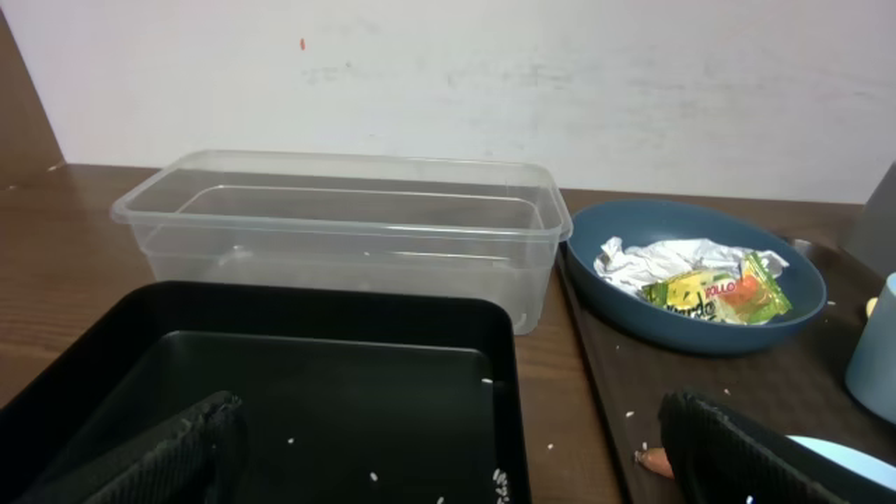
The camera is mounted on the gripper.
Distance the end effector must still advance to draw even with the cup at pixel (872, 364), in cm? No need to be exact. about 16 cm
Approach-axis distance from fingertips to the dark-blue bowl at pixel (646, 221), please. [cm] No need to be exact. about 37 cm
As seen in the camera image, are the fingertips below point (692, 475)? no
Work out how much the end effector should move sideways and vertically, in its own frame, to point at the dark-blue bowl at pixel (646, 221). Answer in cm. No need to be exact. right: 20 cm, down: 11 cm
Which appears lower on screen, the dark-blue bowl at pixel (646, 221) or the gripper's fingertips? the gripper's fingertips
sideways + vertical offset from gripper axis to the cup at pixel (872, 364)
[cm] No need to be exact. right: 27 cm, down: 12 cm
